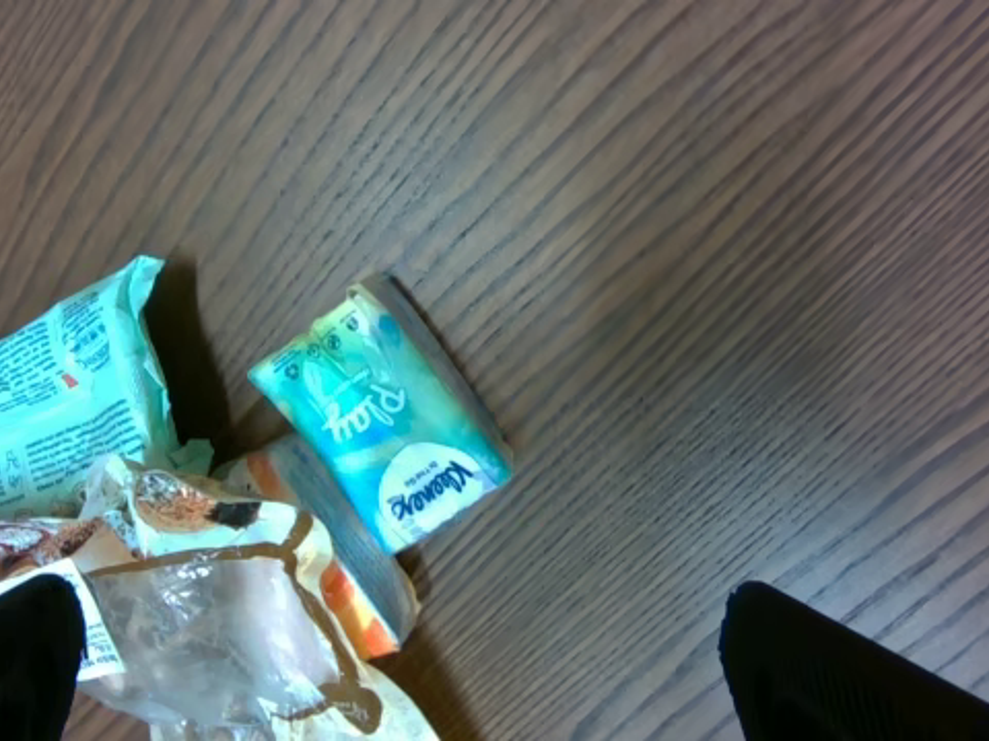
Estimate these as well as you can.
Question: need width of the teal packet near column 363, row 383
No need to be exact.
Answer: The real width of the teal packet near column 363, row 383 is roughly 5 cm.

